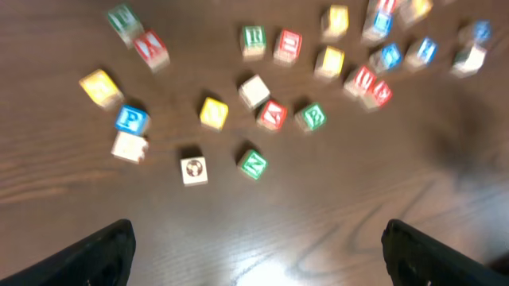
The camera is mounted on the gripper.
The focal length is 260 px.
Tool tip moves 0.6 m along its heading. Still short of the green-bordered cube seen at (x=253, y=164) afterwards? no
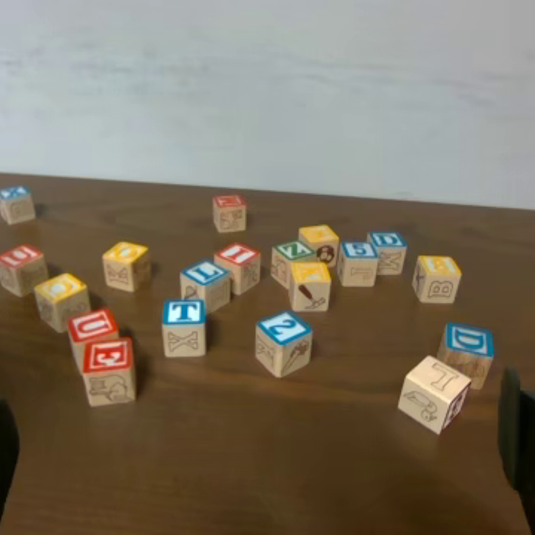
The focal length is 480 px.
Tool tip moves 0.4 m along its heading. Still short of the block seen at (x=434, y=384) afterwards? no
